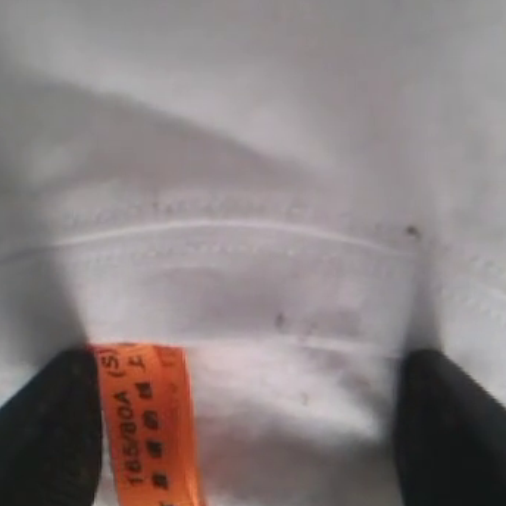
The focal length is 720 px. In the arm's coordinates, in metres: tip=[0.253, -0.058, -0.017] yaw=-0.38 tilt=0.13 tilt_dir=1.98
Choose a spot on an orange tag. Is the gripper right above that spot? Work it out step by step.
Orange tag: pixel (143, 377)
Spot straight below the gripper: (257, 406)
Error right in the picture ≈ -0.017 m
Error up in the picture ≈ 0.012 m
Picture right, in the arm's axes = (cos(yaw), sin(yaw)) = (cos(-0.38), sin(-0.38)) = (0.929, -0.371)
Picture up, in the arm's axes = (-sin(yaw), cos(yaw)) = (0.371, 0.929)
Move = error right · picture right + error up · picture up = -0.017 · (0.929, -0.371) + 0.012 · (0.371, 0.929) = (-0.011, 0.017) m
New position = tip + move = (0.253, -0.058) + (-0.011, 0.017) = (0.242, -0.041) m
Distance to move = √((-0.011)² + 0.017²) = 0.02025 m
Lined up (within 0.02 m)? 0.02025 ≥ 0.02, so no
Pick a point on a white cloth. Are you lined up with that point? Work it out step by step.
White cloth: pixel (147, 109)
Spot straight below the gripper: (257, 406)
Error right in the picture ≈ -0.016 m
Error up in the picture ≈ 0.050 m
Picture right, in the arm's axes = (cos(yaw), sin(yaw)) = (cos(-0.38), sin(-0.38)) = (0.929, -0.371)
Picture up, in the arm's axes = (-sin(yaw), cos(yaw)) = (0.371, 0.929)
Move = error right · picture right + error up · picture up = -0.016 · (0.929, -0.371) + 0.050 · (0.371, 0.929) = (0.004, 0.052) m
New position = tip + move = (0.253, -0.058) + (0.004, 0.052) = (0.257, -0.006) m
Distance to move = √(0.004² + 0.052²) = 0.052 m
Lined up (within 0.02 m)? 0.052 ≥ 0.02, so no
